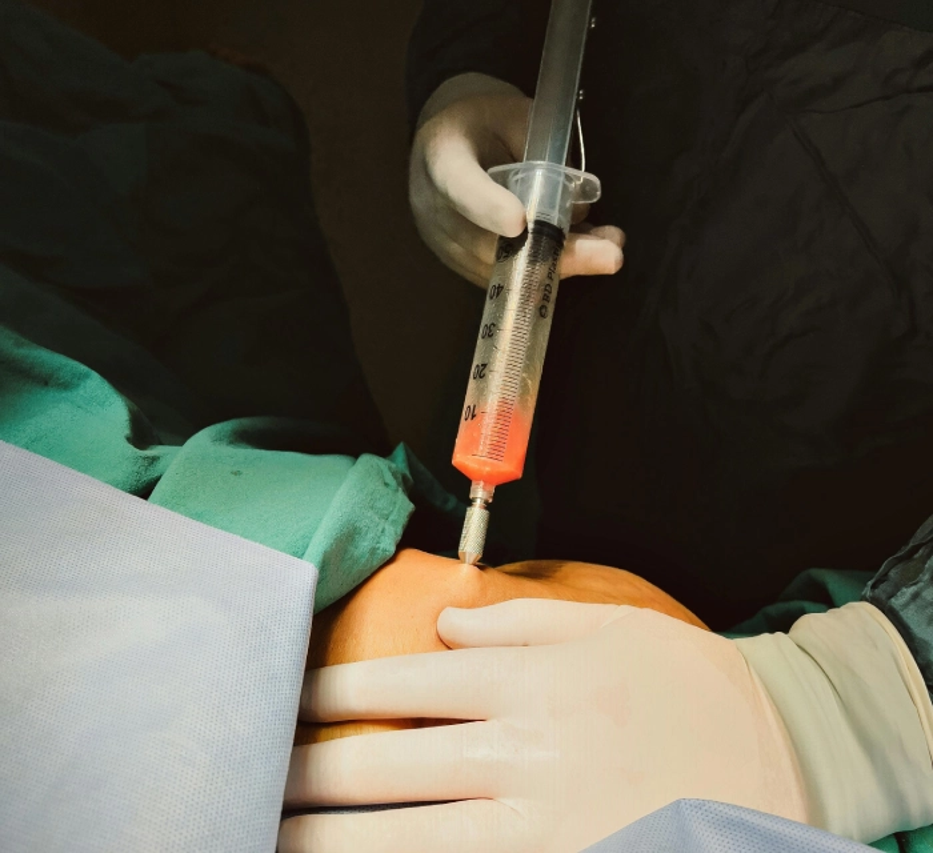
Taking its longest dimension, the syringe barrel measures about 129 mm.
A gripper closing on the syringe barrel needs an opening of about 27 mm.
Relative to the camera, the syringe barrel sits at a depth of 401 mm.
